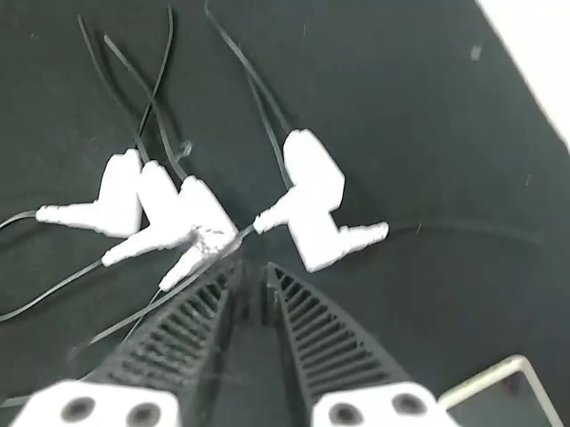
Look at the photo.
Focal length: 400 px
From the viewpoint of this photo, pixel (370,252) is 0.291 meters away.
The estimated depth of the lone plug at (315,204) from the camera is 0.268 meters.
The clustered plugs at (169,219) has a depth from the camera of 0.261 meters.
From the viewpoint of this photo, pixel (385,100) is 0.308 meters away.
